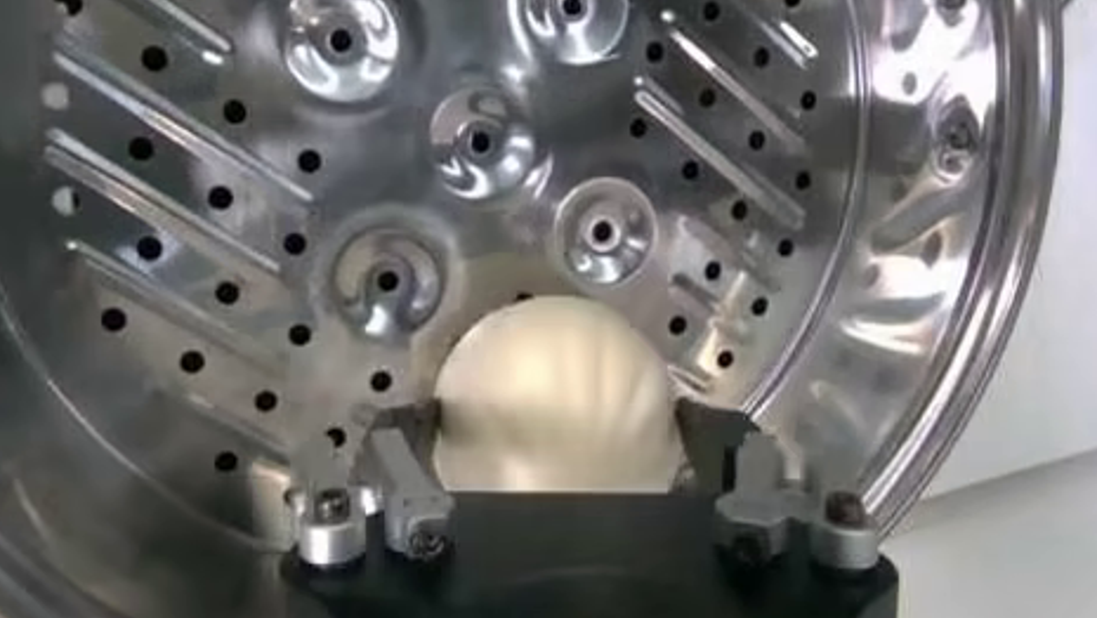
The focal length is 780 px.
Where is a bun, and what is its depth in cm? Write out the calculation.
Location: (557, 404)
Endpoints: (435, 393), (673, 393)
Size in pixels = 673 − 435 = 238 px
Physical size ≈ 7.3 cm
Distance from the camera = focal length × physical size ÷ size in pixels = 780 × 7.3 ÷ 238 = 23.9 cm
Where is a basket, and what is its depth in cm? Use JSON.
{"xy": [46, 154], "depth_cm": 20.5}
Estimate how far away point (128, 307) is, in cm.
22.1
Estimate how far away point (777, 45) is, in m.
0.268
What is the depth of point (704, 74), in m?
0.262
